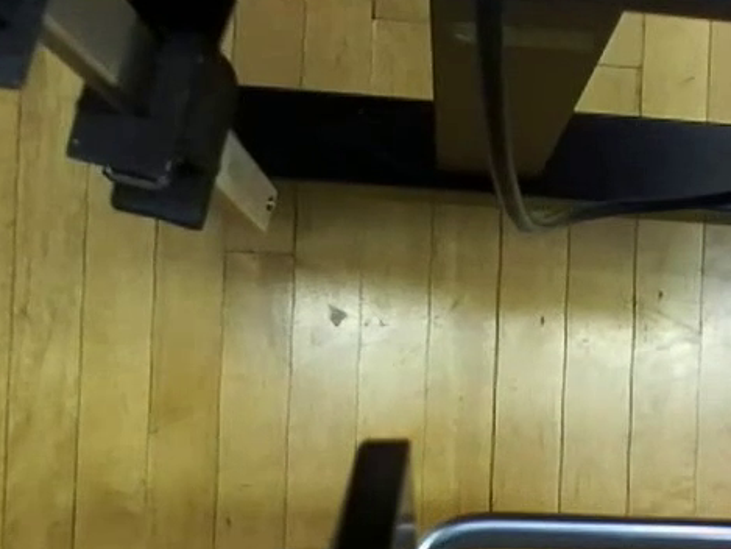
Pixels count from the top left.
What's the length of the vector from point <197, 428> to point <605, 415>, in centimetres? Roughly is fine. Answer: 34 centimeters
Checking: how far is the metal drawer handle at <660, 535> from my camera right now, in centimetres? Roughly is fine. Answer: 23 centimeters
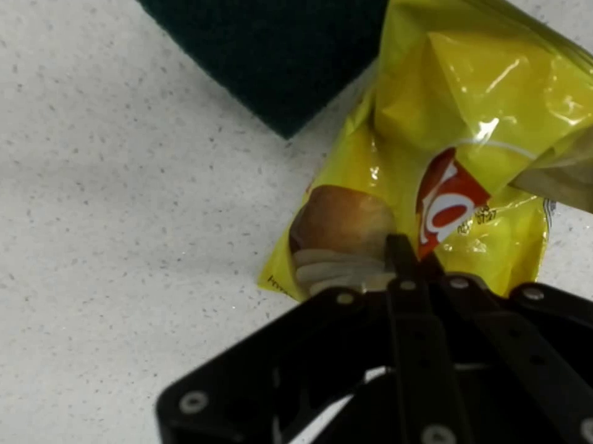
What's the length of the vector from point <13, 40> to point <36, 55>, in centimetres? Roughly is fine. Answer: 1 centimeter
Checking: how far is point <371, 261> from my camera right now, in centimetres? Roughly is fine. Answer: 16 centimeters
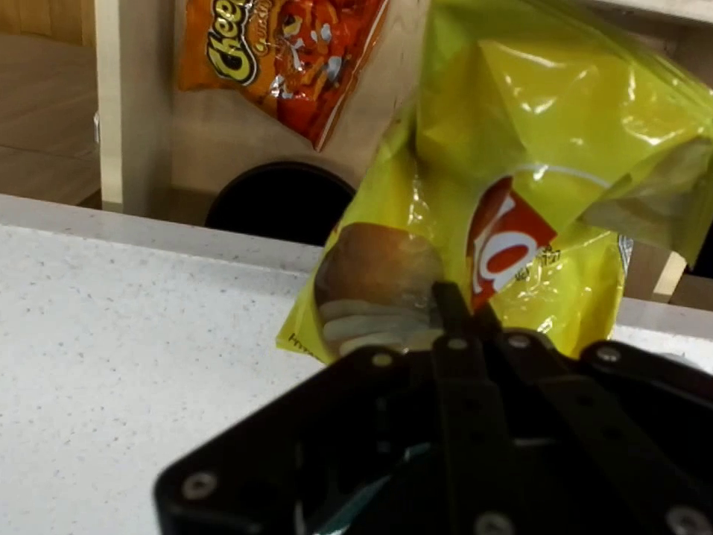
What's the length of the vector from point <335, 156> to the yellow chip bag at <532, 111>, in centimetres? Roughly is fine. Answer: 28 centimeters
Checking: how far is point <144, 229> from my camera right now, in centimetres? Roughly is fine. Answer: 29 centimeters
